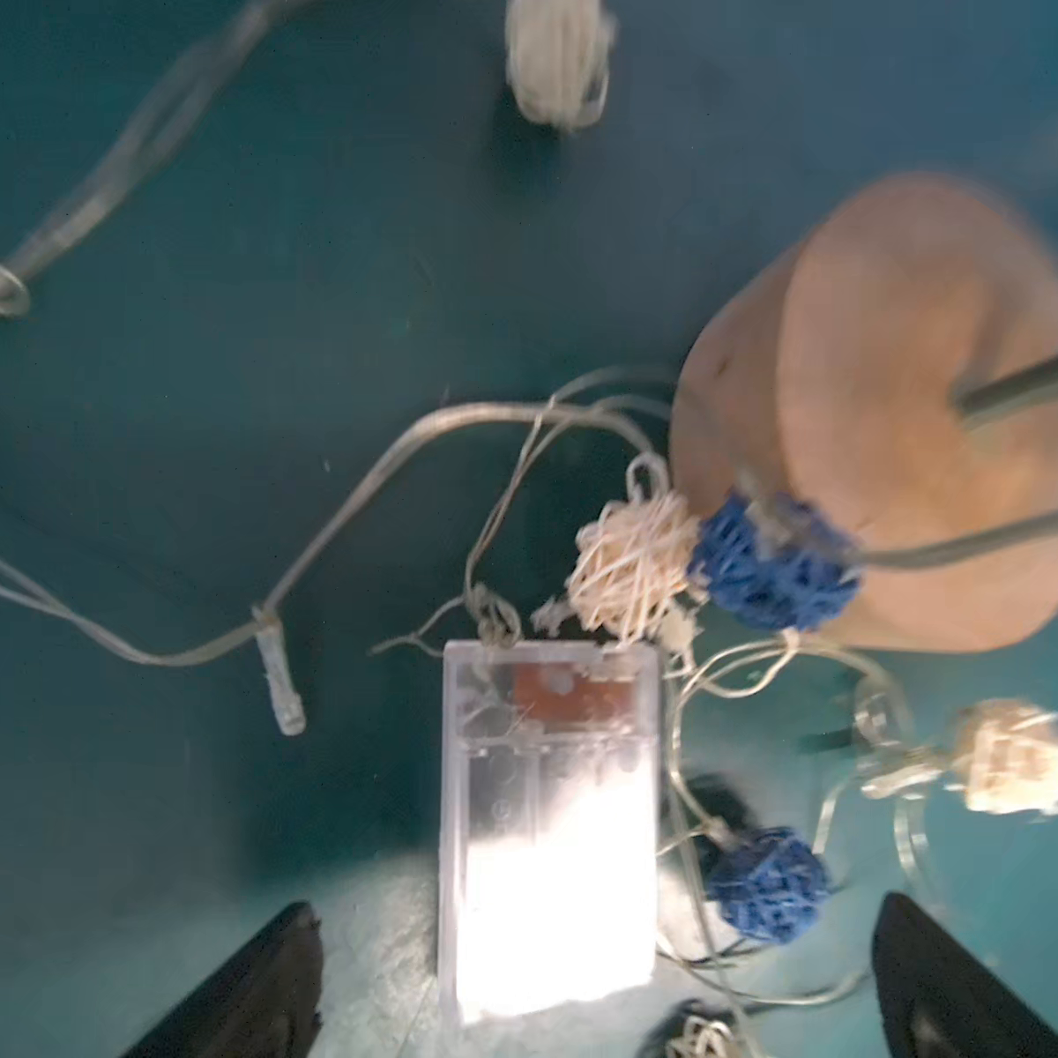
> What's the camera's distance to the blue woven ornament at x=768, y=883? Answer in a sentence.
The camera sees the blue woven ornament at x=768, y=883 at a depth of 6 inches.
> width of the blue woven ornament at x=768, y=883? Answer in a sentence.
A grasp on the blue woven ornament at x=768, y=883 requires a jaw opening of about 1 inch.
